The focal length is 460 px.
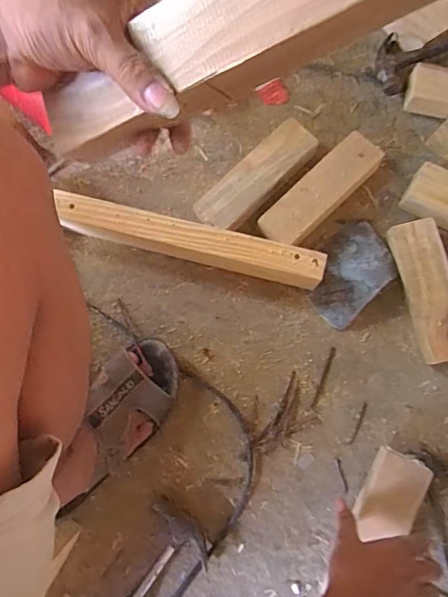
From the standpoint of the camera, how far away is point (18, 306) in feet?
0.569

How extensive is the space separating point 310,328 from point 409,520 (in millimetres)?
258

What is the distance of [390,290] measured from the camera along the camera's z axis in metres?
0.649

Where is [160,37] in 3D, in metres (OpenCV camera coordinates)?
(-0.038, -0.155, 0.274)

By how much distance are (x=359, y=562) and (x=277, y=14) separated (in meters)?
0.487

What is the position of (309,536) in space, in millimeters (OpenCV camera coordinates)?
(109, 304, 589)

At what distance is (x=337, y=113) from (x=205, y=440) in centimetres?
52.1

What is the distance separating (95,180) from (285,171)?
0.283 m

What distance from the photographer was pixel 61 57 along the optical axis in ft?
0.905

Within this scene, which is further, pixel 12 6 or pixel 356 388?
pixel 356 388

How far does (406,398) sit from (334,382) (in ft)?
0.323

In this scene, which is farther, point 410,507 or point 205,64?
point 410,507

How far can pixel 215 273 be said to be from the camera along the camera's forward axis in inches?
25.76

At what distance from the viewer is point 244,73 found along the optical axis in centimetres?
26.3

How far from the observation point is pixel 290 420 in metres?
0.619

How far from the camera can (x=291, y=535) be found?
0.592m

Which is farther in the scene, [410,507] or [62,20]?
[410,507]

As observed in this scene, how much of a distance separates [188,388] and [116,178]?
33.0 cm

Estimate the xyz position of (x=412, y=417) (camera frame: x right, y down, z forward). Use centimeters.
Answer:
(25.1, 15.9, 62.0)

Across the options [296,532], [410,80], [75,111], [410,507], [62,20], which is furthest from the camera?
[410,80]

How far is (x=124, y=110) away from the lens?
290mm

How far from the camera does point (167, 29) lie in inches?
10.71

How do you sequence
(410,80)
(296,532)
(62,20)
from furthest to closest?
1. (410,80)
2. (296,532)
3. (62,20)
